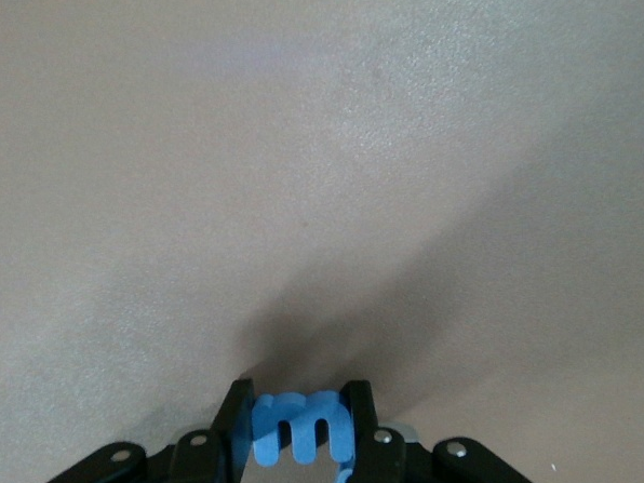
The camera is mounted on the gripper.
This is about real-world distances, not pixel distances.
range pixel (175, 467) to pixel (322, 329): 7.0 centimetres
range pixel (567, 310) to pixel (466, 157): 6.9 centimetres
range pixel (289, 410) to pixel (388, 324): 4.7 centimetres
